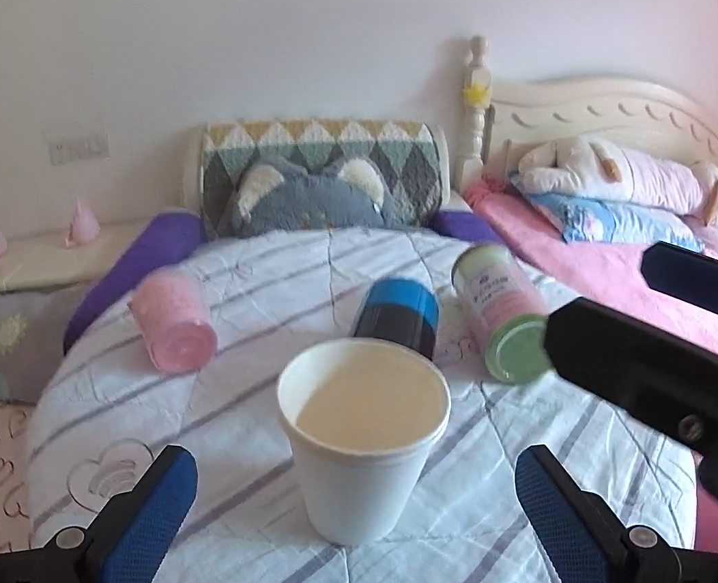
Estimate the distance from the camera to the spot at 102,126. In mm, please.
1128
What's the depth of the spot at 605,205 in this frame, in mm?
1104
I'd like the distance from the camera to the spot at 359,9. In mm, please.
1062
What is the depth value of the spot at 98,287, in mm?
712
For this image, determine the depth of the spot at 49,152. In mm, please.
1127
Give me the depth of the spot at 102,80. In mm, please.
1053
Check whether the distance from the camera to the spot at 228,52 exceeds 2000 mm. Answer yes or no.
no
